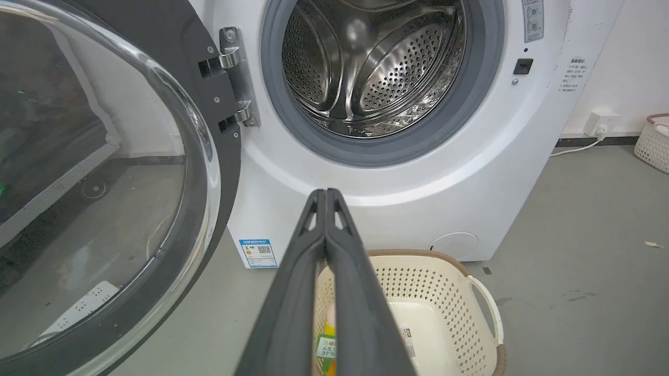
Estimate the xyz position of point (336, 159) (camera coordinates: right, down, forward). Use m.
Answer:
(0.009, -0.043, 0.458)

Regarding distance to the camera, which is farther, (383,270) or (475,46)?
(383,270)

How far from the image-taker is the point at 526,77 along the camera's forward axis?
0.362 metres

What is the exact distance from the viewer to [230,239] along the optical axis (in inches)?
29.55

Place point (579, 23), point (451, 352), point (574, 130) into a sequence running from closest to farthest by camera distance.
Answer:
point (579, 23) < point (451, 352) < point (574, 130)

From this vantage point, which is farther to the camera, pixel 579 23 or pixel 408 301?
pixel 408 301

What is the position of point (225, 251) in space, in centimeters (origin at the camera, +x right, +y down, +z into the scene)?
(-30.1, 19.5, 72.2)

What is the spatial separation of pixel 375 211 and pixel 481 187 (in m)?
0.202

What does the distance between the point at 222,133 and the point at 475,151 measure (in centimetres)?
41.0

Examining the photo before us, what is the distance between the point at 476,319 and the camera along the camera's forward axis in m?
0.430

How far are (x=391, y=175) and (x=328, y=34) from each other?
17.02 inches

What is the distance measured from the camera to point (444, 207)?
1.643ft

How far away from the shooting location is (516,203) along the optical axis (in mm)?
496

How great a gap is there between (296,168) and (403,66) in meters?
0.462

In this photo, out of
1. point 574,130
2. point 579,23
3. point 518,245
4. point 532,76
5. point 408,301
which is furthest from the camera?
point 574,130

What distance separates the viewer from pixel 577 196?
2.648ft

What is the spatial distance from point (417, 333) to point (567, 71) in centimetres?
53.0

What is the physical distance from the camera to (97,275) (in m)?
0.260

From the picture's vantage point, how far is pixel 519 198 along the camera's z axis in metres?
0.486

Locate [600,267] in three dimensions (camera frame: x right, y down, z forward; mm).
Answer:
(685, 216, 609)

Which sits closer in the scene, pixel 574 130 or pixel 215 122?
pixel 215 122

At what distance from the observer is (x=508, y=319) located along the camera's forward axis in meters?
0.540

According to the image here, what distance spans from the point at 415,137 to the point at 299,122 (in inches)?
7.99
